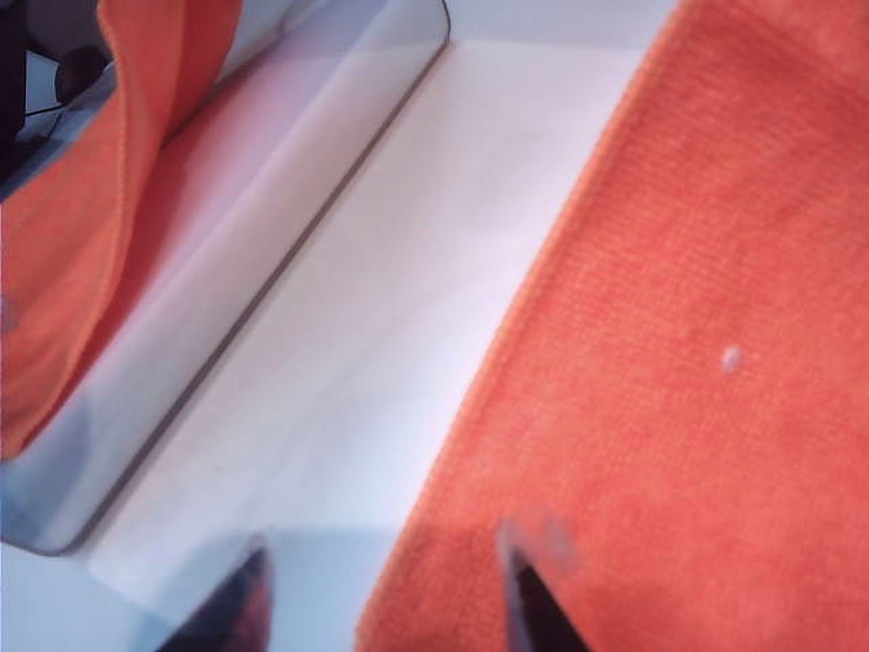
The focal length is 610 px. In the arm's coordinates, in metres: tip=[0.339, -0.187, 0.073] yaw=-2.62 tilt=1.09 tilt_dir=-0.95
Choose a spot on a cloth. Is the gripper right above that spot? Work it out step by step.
Cloth: at (668, 400)
Going straight down, the gripper lands at: (429, 613)
Offset right in the image ≈ 0.054 m
Offset up in the image ≈ 0.043 m
Image right, in the arm's axes = (cos(yaw), sin(yaw)) = (cos(-2.62), sin(-2.62)) = (-0.867, -0.498)
Image up, in the arm's axes = (-sin(yaw), cos(yaw)) = (0.498, -0.867)
Move = offset right × image right + offset up × image up = 0.054 × (-0.867, -0.498) + 0.043 × (0.498, -0.867) = (-0.025, -0.064) m
Target = tip + move = (0.339, -0.187) + (-0.025, -0.064) = (0.314, -0.251) m
Distance to move = √((-0.025)² + (-0.064)²) = 0.069 m
Lined up (within 0.02 m)? 0.069 ≥ 0.02, so no
